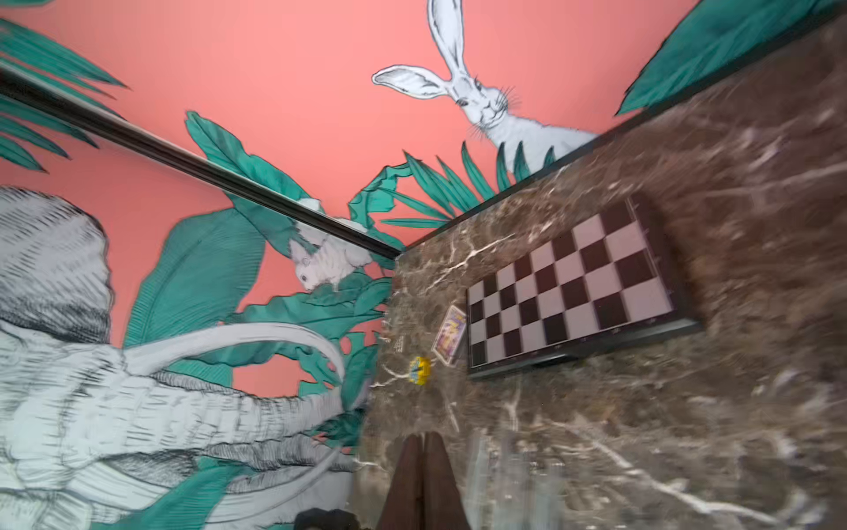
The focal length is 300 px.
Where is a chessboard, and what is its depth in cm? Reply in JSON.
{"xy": [592, 295], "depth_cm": 32.8}
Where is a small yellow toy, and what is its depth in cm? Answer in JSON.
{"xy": [419, 369], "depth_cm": 58.5}
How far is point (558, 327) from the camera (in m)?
0.35
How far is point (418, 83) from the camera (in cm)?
43.7
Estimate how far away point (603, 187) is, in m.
0.39
